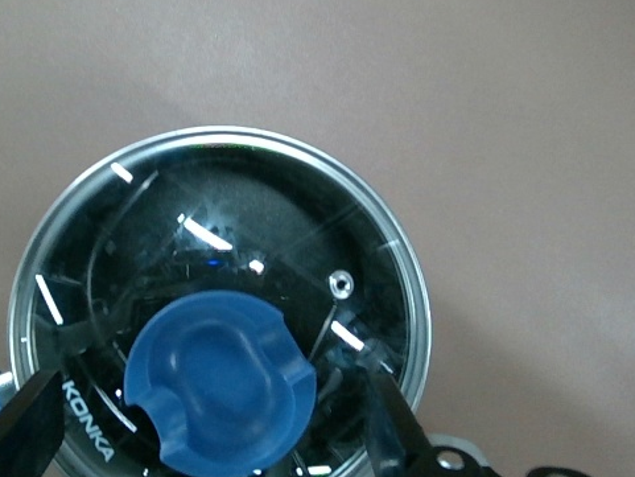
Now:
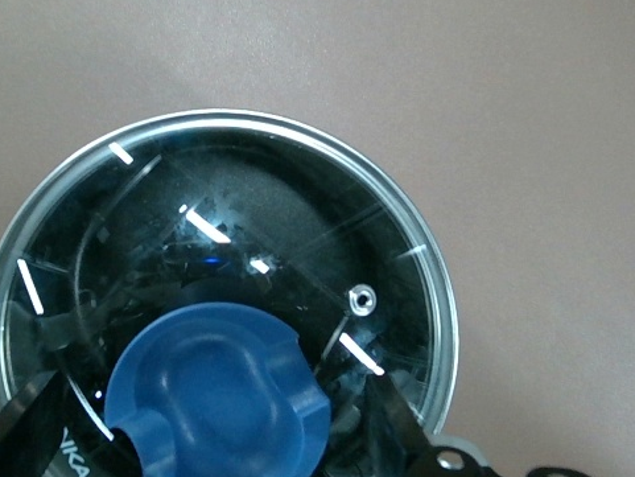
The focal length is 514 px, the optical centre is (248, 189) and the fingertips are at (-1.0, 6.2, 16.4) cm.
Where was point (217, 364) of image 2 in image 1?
[217, 346]
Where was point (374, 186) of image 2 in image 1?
[350, 189]
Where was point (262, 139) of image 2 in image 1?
[244, 151]
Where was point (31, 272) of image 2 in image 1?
[48, 286]
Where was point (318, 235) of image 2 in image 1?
[302, 232]
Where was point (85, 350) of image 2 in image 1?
[102, 353]
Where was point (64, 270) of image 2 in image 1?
[77, 282]
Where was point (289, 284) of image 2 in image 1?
[276, 275]
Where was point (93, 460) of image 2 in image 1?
[119, 448]
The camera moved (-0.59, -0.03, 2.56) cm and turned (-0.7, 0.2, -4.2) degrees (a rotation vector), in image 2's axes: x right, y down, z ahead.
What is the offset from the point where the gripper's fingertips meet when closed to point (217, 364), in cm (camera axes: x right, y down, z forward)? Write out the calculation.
In image 1: (217, 346)
Lens distortion: small
Corrected for the turn = (217, 346) rotated by (0.7, -0.2, 4.2) degrees = (204, 336)
Shift in y = 336 - 364 = -28 px
Pixels from centre = 336 - 189 = 147 px
Depth = (focal length * move down - pixels from centre * move ahead) / shift = (514 * (-0.03) - 147 * 2.56) / (-28) = (-15.42 - 376.32) / (-28) = -391.74 / (-28) = 14.0 cm
Right of the camera = (x - centre x) * depth / focal length = (217 - 248) * 14.0 / 514 = -0.8 cm
Down from the camera = (y - centre y) * depth / focal length = (364 - 189) * 14.0 / 514 = 4.8 cm
From the fingertips = (right, down, depth) - fingertips = (-0.8, 4.8, 14.0) - (-1.0, 6.2, 16.4) = (0.2, -1.4, -2.4) cm
Between the fingers? maybe
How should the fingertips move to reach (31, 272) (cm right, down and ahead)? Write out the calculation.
In image 1: (48, 286)
Lens distortion: small, but there's too little parallax to triangulate reliably
Depth by eye: about 19.4 cm
Right of the camera = (x - centre x) * depth / focal length = (31 - 248) * 19.4 / 514 = -8.2 cm
Down from the camera = (y - centre y) * depth / focal length = (272 - 189) * 19.4 / 514 = 3.1 cm
From the fingertips = (right, down, depth) - fingertips = (-8.2, 3.1, 19.4) - (-1.0, 6.2, 16.4) = (-7.2, -3.1, 3.0) cm
Between the fingers? no
